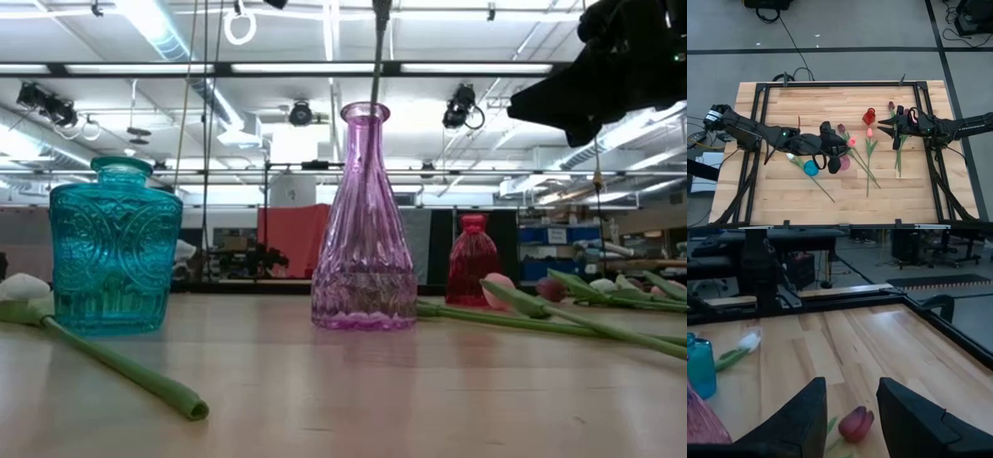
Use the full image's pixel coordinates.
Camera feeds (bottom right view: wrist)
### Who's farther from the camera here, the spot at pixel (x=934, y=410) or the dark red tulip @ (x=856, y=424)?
I think the dark red tulip @ (x=856, y=424).

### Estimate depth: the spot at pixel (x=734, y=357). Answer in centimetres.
Around 48.7 cm.

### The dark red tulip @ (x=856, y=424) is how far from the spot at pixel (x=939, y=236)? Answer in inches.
Approximately 183.1 in.

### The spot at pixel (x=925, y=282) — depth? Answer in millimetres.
That's 3561 mm.

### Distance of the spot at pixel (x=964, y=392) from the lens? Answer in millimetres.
422 mm.

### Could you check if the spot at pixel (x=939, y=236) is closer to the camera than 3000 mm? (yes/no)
no

